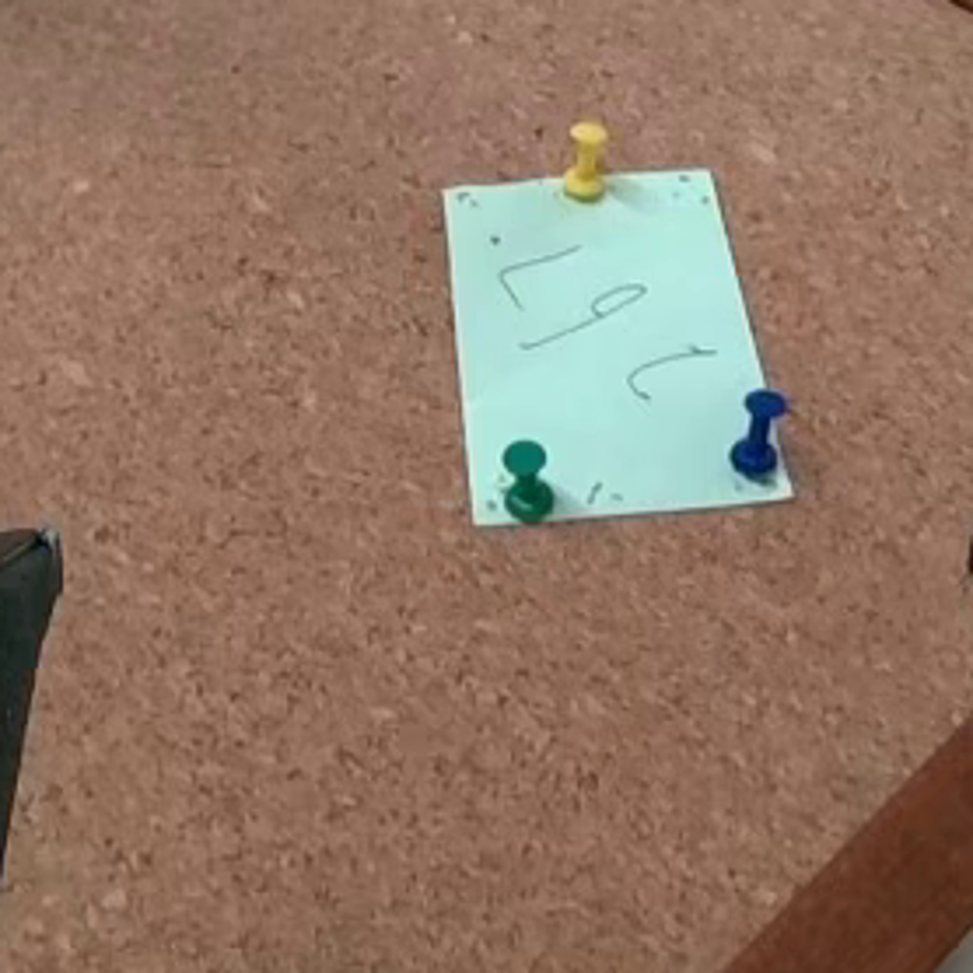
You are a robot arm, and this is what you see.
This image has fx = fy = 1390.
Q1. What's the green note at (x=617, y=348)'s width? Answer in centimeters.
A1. That'd be about 5.0 cm.

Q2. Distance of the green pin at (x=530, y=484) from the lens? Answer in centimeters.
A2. Approximately 21.9 cm.

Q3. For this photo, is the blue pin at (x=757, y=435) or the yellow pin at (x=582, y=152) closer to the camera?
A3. The blue pin, I think.

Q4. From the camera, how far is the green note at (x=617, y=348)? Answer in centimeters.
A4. That's 23.6 cm.

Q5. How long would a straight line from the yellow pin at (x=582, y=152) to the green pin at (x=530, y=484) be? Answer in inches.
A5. ~2.8 in

